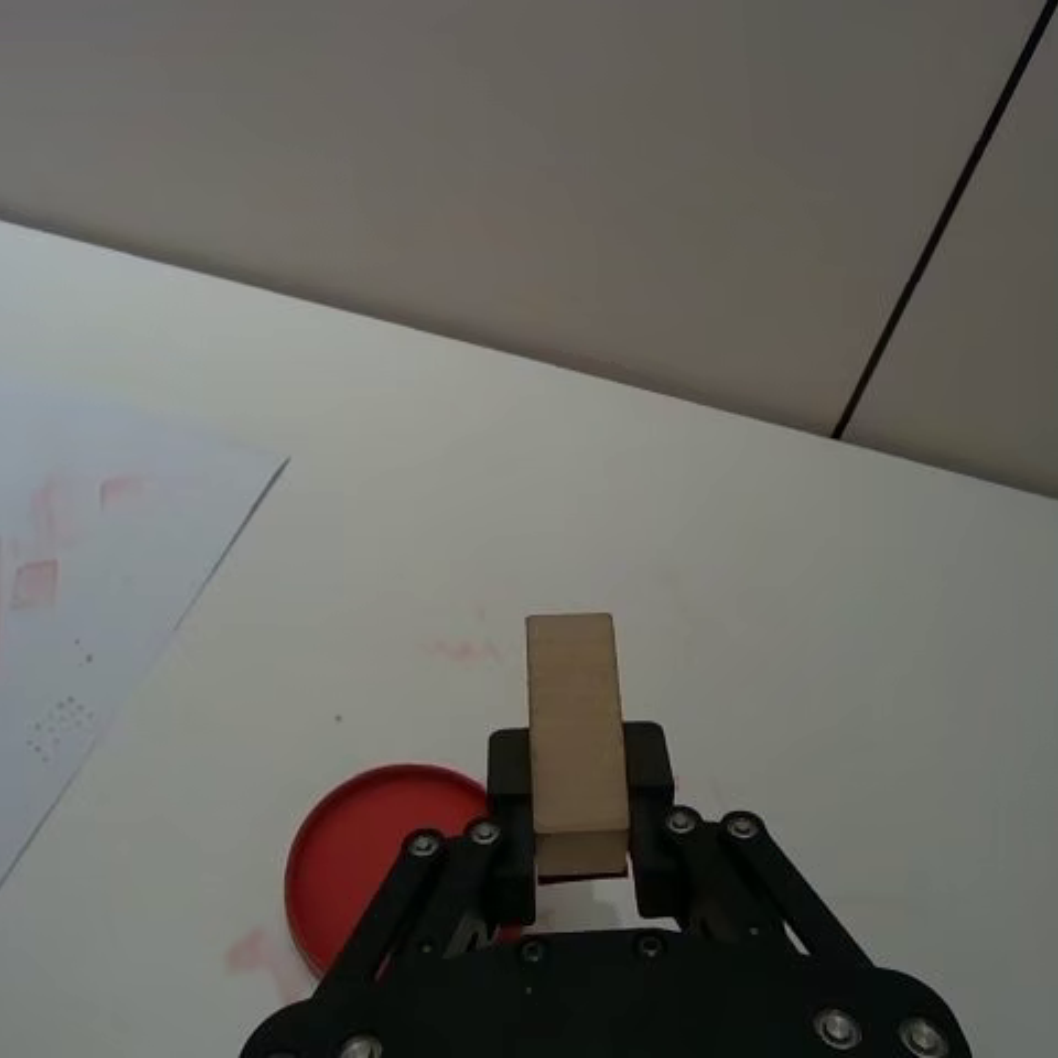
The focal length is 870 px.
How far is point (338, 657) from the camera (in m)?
0.28
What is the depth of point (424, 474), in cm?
32.6
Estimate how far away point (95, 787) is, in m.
0.24
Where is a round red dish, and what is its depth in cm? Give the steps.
Location: (351, 832)
Endpoints: (289, 917), (442, 768)
Size in the image = sqrt((442 - 289)**2 + (917 - 768)**2) = 214 px
Actual size ~ 5.5 cm
Depth = focal length * actual size / size in the image = 870 * 5.5 / 214 = 22.4 cm
